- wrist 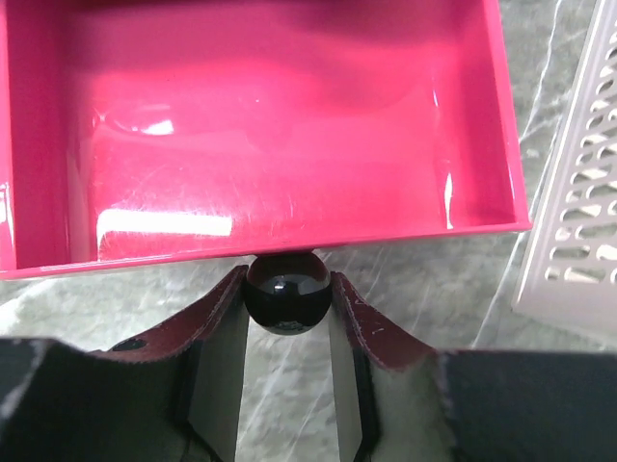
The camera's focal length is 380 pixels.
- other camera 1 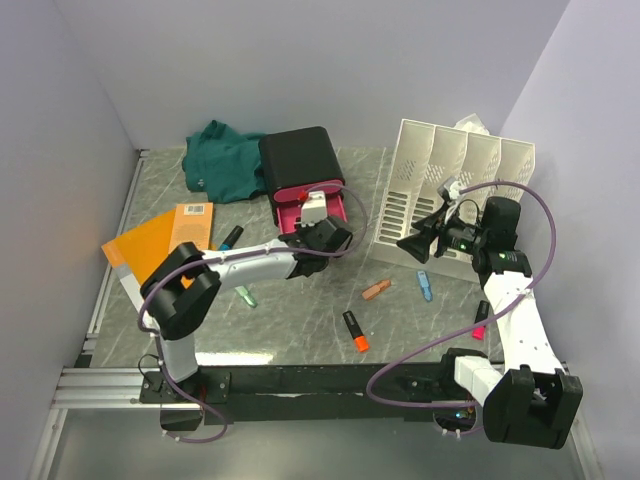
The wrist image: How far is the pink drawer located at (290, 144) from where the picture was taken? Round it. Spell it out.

Sixteen centimetres

